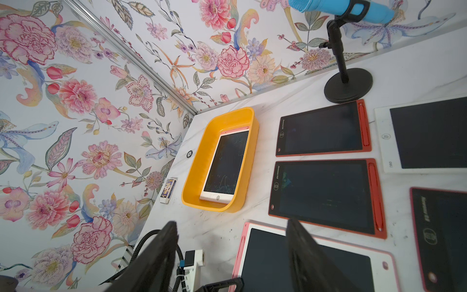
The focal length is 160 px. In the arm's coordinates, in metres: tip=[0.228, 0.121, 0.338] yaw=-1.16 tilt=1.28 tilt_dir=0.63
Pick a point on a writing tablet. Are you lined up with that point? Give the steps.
Writing tablet: at (367, 266)
Where the gripper would land if lowered vertically: (341, 280)
Offset right in the image: about 0.047 m
Offset up in the image: about 0.017 m
Image right, in the arm's axes = (cos(yaw), sin(yaw)) = (cos(-1.16), sin(-1.16)) = (0.399, -0.917)
Image up, in the arm's axes = (-sin(yaw), cos(yaw)) = (0.917, 0.399)
Move = offset right * image right + offset up * image up = 0.047 * (0.399, -0.917) + 0.017 * (0.917, 0.399) = (0.034, -0.036) m
Goal = tip + move = (0.228, 0.121) + (0.034, -0.036) = (0.262, 0.085) m
Distance to move = sqrt(0.034^2 + (-0.036)^2) = 0.050 m
Lined up (within 0.02 m)? 0.050 >= 0.02, so no
